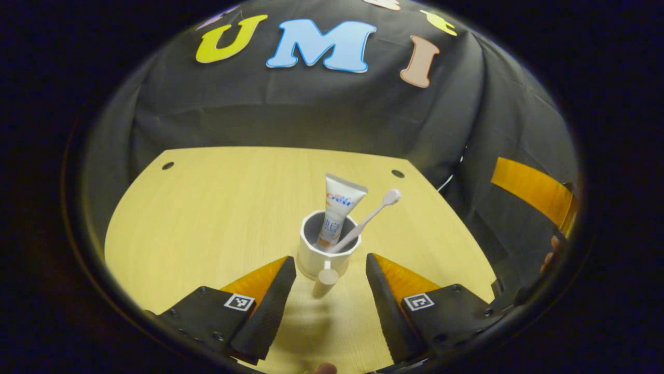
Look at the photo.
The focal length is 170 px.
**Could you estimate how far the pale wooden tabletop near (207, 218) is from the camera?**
12.0 in.

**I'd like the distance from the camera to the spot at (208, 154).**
20.3 in.

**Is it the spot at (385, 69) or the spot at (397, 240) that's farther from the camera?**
The spot at (385, 69).

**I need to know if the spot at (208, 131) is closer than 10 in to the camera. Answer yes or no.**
No.

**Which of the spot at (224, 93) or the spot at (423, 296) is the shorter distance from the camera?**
The spot at (423, 296).

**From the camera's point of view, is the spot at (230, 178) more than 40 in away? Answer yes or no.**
No.

